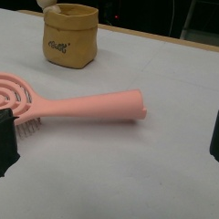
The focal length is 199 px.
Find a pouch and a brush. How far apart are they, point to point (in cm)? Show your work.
Pouch: at (69, 35), depth ~ 27.0 cm
Brush: at (16, 102), depth ~ 18.6 cm
Gap across the image ~ 10.2 cm
Depth gap = 27.0 - 18.6 = 8.4 cm
Distance = sqrt(gap across the image**2 + depth gap**2) = sqrt(10.2**2 + 8.4**2) = 13.2 cm
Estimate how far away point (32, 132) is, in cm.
19.5
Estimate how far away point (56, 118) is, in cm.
21.3
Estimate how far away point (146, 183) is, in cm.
15.5
